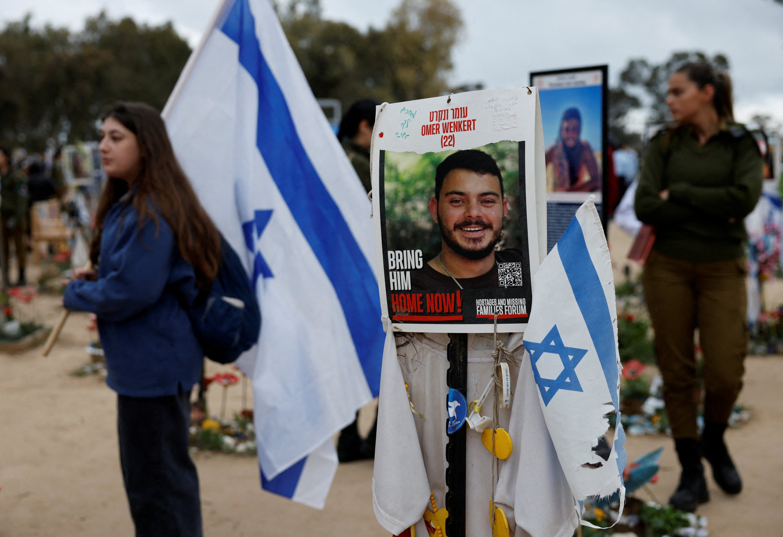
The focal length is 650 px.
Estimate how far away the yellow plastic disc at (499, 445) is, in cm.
165.2
